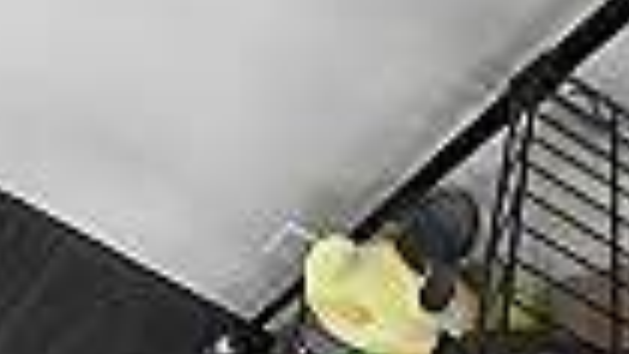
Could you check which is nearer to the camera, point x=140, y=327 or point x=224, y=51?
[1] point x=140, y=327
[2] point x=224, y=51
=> 2
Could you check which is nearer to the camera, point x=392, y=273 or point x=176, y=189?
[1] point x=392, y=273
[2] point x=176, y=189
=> 1
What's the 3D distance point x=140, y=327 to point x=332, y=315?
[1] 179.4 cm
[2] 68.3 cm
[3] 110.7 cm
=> 2
